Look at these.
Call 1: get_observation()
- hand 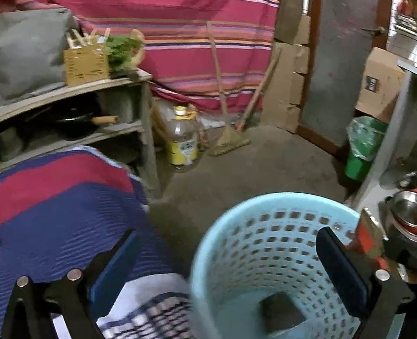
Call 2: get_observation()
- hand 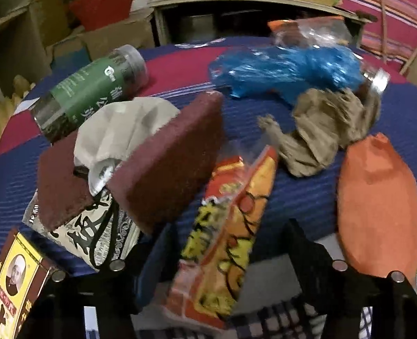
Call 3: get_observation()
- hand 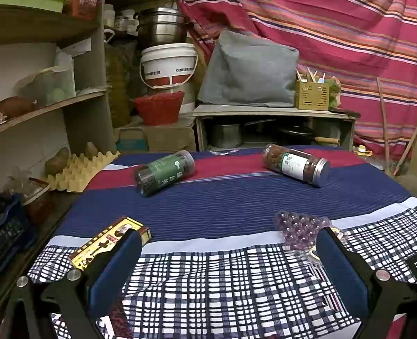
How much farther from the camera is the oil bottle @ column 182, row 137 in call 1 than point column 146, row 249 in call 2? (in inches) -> 37.8 inches
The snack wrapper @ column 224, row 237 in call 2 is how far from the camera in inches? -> 3.7 inches
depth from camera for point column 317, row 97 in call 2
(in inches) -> 4.4 inches
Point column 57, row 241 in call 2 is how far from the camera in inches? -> 4.3 inches
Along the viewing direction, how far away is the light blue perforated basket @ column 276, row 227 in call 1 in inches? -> 10.9 inches
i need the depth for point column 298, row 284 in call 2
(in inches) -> 3.7 inches
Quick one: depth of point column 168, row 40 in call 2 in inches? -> 24.0 inches
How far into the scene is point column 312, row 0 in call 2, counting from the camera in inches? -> 19.2 inches
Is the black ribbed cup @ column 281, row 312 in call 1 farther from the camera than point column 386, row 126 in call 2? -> yep
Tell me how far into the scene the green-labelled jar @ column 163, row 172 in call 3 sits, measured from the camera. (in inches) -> 16.4 inches
